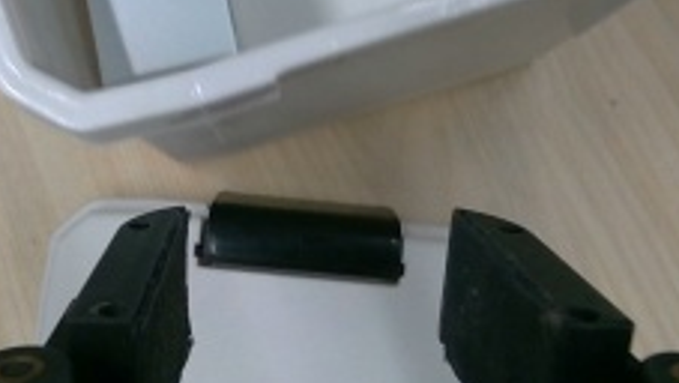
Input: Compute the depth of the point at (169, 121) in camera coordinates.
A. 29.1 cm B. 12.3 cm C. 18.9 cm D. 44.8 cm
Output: B
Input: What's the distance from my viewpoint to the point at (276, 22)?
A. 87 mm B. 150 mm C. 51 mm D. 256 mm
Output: D
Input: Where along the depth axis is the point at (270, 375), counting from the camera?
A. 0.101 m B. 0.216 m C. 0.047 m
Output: B
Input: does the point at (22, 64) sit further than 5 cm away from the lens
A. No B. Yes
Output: B
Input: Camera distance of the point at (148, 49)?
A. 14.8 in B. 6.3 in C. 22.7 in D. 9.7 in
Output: B
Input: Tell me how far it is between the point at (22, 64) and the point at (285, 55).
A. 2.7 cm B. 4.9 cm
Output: B
